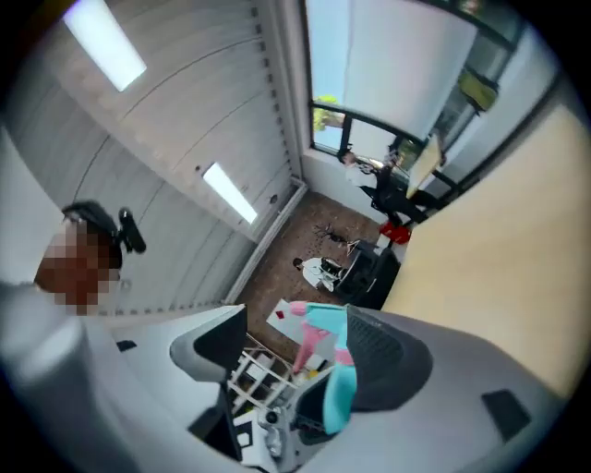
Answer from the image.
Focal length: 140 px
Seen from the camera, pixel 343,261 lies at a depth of 297 cm.
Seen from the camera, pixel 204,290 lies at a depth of 249 cm.
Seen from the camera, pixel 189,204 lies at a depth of 147 cm.
